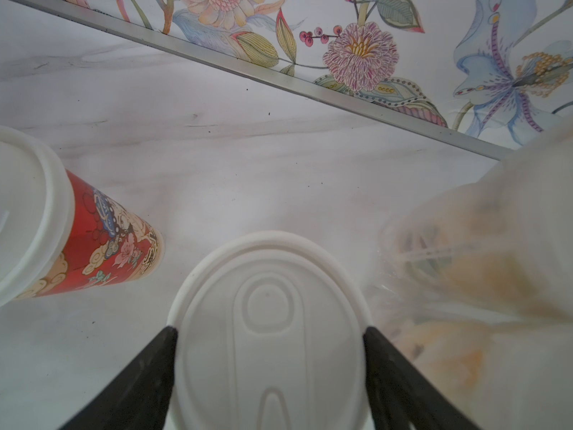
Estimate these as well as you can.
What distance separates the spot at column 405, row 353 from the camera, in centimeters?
17.9 centimeters
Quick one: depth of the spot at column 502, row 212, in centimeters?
14.2 centimeters
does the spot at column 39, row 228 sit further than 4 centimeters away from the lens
yes
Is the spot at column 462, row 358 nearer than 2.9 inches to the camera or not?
no
